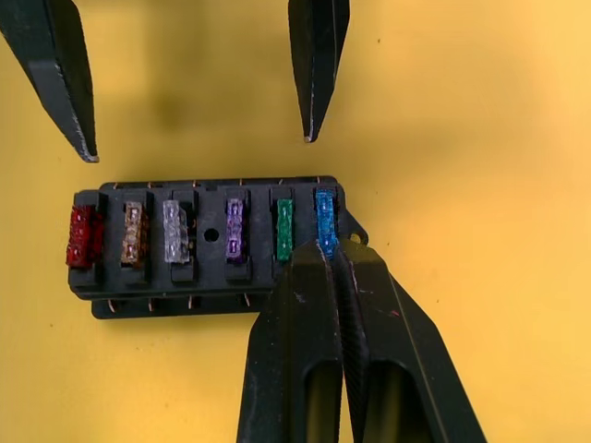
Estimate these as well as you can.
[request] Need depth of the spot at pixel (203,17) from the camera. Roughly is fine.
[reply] Roughly 16 cm from the viewpoint.
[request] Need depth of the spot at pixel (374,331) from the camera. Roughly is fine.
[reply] Roughly 6 cm from the viewpoint.
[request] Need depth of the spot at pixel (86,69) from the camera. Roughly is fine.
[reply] Roughly 11 cm from the viewpoint.
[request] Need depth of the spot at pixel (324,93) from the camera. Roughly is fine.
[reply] Roughly 12 cm from the viewpoint.
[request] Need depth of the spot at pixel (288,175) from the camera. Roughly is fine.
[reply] Roughly 15 cm from the viewpoint.
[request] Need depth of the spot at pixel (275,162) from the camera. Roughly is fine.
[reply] Roughly 15 cm from the viewpoint.
